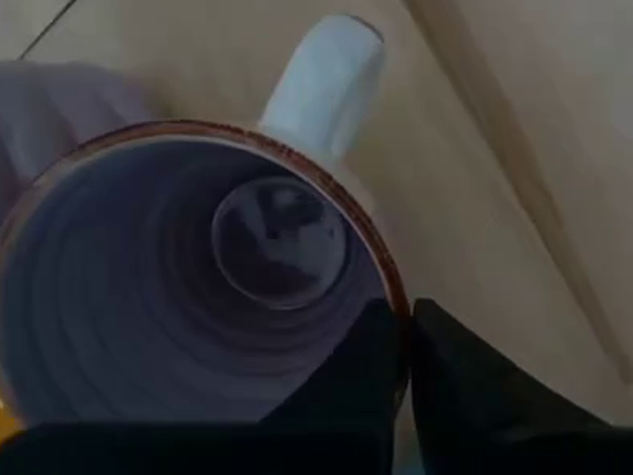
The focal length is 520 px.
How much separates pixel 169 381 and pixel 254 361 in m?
0.02

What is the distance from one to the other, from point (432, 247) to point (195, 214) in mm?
87

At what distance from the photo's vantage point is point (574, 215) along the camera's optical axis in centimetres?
20.3

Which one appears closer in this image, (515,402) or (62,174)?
(515,402)

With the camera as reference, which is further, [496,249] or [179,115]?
[179,115]

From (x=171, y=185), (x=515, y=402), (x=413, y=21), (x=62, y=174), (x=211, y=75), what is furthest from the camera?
(x=211, y=75)

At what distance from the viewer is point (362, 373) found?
72 mm

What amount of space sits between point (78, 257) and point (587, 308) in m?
0.19

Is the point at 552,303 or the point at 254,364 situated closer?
the point at 254,364

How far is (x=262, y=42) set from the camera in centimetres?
19.4

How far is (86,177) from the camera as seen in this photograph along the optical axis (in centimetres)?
10.8

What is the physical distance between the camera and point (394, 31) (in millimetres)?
174

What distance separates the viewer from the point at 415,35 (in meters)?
0.17

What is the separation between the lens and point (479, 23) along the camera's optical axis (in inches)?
7.94

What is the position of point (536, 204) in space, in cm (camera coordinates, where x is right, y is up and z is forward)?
(9.2, 1.4, 20.8)

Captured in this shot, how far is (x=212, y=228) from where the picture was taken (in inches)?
5.92

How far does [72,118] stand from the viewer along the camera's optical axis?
0.17m

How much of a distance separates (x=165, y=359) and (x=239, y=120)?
10.4cm

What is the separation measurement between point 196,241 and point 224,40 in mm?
92

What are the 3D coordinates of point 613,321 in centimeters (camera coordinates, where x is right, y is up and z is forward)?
(12.5, -3.5, 20.6)

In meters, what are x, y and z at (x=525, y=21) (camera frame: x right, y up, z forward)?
(0.082, 0.085, 0.195)

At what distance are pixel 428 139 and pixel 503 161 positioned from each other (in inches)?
1.98

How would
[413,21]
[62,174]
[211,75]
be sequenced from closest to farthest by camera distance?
1. [62,174]
2. [413,21]
3. [211,75]
